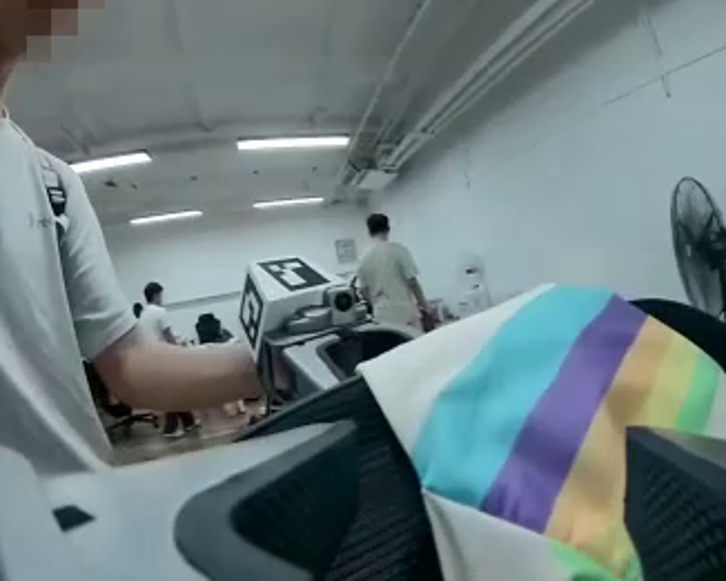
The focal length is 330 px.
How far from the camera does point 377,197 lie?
6455 mm

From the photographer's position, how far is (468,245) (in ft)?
12.670

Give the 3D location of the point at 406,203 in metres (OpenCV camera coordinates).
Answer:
(0.677, -1.445, 5.536)

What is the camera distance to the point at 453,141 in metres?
3.770

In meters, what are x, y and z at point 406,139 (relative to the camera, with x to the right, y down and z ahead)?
(0.437, -1.798, 3.802)

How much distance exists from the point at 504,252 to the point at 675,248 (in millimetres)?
1865

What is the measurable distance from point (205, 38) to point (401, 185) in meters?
3.621

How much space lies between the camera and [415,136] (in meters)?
3.702

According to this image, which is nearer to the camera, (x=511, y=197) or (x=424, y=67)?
(x=511, y=197)

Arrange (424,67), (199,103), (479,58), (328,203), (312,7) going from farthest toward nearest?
1. (328,203)
2. (199,103)
3. (424,67)
4. (312,7)
5. (479,58)

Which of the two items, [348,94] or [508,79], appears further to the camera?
[348,94]

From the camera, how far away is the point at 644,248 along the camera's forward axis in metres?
1.658

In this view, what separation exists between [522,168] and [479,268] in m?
1.346

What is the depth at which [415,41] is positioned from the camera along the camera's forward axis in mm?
2896

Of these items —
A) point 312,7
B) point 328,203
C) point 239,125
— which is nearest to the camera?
point 312,7

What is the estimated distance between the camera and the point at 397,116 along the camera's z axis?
13.266 feet

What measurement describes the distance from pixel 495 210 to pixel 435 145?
155.5cm

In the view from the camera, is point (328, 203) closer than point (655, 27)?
No

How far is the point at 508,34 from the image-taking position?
6.013 feet

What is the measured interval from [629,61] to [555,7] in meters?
0.621

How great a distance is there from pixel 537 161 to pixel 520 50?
96.4 centimetres

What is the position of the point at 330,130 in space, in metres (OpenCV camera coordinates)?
(-0.562, -2.268, 4.717)

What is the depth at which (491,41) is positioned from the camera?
2407 millimetres
